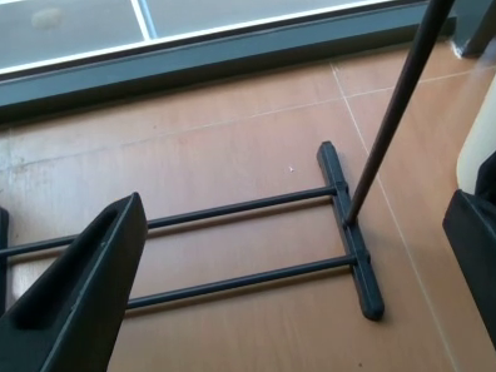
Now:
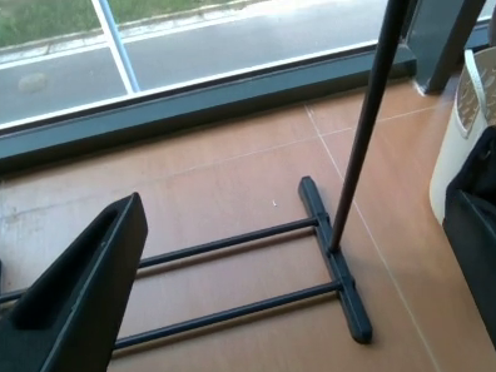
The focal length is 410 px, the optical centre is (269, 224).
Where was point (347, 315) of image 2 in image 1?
[359, 290]
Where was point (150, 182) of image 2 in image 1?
[162, 137]
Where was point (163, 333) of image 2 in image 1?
[170, 297]
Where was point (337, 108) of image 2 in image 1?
[364, 67]
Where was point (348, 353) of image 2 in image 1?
[358, 329]
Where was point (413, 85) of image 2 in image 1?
[450, 46]
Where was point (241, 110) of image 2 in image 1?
[261, 65]
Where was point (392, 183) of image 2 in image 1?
[418, 154]
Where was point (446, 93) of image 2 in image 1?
[485, 57]
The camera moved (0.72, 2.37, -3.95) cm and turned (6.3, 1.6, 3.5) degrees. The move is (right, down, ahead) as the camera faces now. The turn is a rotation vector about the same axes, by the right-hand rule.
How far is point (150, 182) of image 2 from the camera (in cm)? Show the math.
Same point in image 1: (162, 137)
Lens distortion: small
Without the rotation = (162, 137) rotated by (-6.3, -1.6, -3.5) degrees = (148, 190)
Disparity in y = 190 − 182 = 8 px, too small to triangulate
Depth ≈ 104.8 cm
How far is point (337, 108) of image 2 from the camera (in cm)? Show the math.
Same point in image 1: (364, 67)
Lens distortion: small
Without the rotation = (364, 67) rotated by (-6.3, -1.6, -3.5) degrees = (341, 113)
Disparity in y = 113 − 108 = 5 px, too small to triangulate
Depth ≈ 116.2 cm
